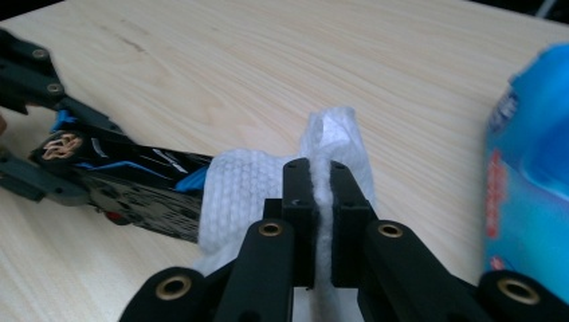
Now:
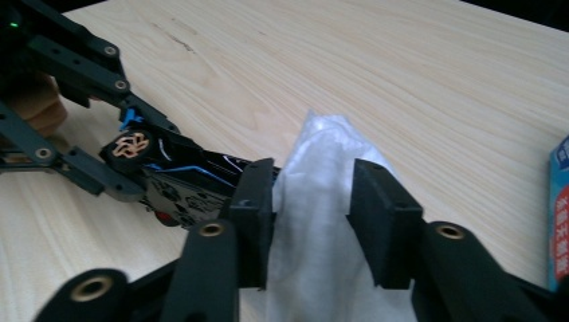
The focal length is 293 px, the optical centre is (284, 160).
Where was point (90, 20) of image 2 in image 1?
[34, 27]
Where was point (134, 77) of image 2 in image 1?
[84, 81]
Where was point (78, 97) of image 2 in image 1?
[14, 104]
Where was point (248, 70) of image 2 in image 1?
[201, 66]
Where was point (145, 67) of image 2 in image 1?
[95, 71]
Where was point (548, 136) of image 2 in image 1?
[484, 106]
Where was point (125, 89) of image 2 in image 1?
[59, 91]
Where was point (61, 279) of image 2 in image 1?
[10, 292]
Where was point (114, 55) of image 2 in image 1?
[44, 58]
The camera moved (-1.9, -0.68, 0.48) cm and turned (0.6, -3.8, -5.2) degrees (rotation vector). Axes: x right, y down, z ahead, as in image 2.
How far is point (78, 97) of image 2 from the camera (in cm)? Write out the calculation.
Same point in image 1: (14, 104)
Lens distortion: small
Without the rotation = (14, 104) rotated by (-0.6, 3.8, 5.2) degrees = (54, 88)
Shift in x = 54 - 78 = -24 px
Pixels from centre = 54 - 284 = -230 px
Depth = (focal length * move right - pixels from centre * move ahead) / shift = (293 * (-1.9) - (-230) * 0.48) / (-24) = (-556.7 - (-110.4)) / (-24) = -446.3 / (-24) = 18.6 cm
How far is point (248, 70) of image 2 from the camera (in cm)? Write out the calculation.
Same point in image 1: (201, 66)
Lens distortion: small
Without the rotation = (201, 66) rotated by (-0.6, 3.8, 5.2) degrees = (230, 65)
Shift in x = 230 - 248 = -18 px
Pixels from centre = 230 - 284 = -54 px
Depth = (focal length * move right - pixels from centre * move ahead) / shift = (293 * (-1.9) - (-54) * 0.48) / (-18) = (-556.7 - (-25.92)) / (-18) = -530.78 / (-18) = 29.5 cm
